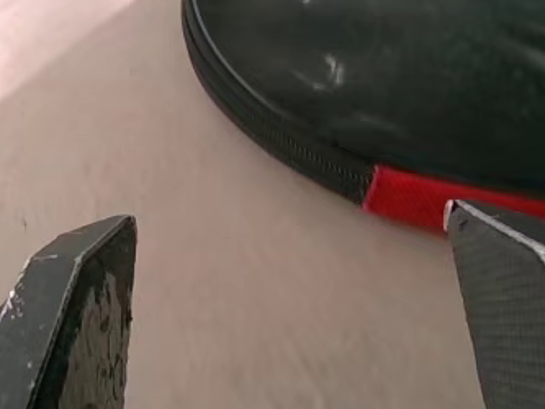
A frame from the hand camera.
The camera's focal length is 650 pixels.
Of the two, the point at (157, 134) and the case near (416, 18), the one nearest the camera is the point at (157, 134).
In this photo, of the point at (192, 112) and the point at (534, 265), the more distant one is the point at (192, 112).
In the depth comparison of the point at (25, 100) and the point at (517, 355), the closer one is the point at (517, 355).
